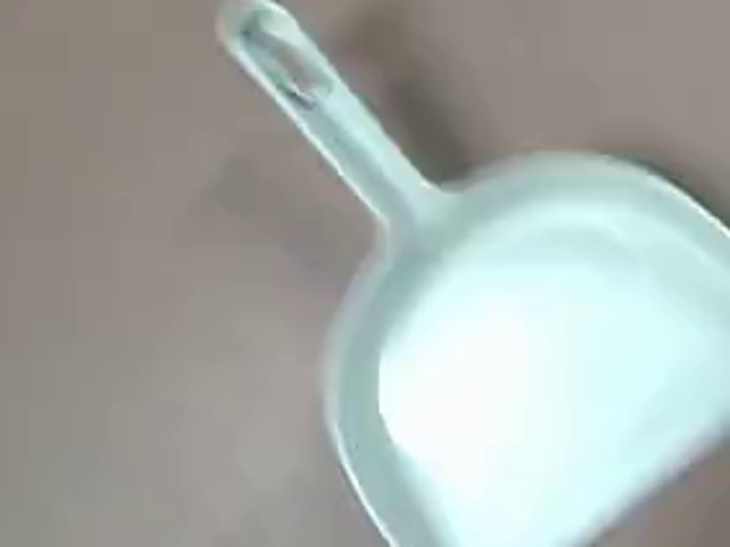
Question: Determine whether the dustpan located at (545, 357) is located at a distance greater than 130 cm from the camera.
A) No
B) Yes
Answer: A

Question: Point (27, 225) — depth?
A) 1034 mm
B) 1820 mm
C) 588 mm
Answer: C

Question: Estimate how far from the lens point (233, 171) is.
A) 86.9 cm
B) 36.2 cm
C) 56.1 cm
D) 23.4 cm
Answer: C

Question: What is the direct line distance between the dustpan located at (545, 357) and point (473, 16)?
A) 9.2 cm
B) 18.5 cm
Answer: B

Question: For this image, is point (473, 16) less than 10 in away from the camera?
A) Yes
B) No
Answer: B

